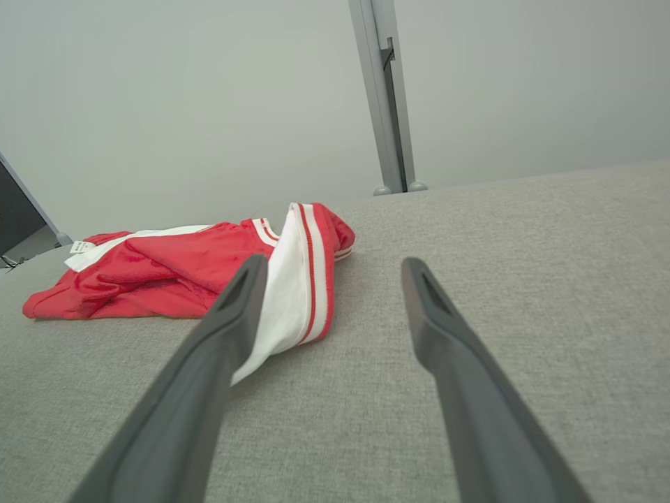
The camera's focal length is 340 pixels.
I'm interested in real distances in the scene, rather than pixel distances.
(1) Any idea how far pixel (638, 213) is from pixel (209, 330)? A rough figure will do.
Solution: Approx. 32 centimetres.
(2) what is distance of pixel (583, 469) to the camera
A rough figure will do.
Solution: Approx. 13 centimetres.
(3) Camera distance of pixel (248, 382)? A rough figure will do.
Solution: Approx. 21 centimetres.
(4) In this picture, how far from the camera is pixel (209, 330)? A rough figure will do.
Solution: Approx. 8 centimetres.
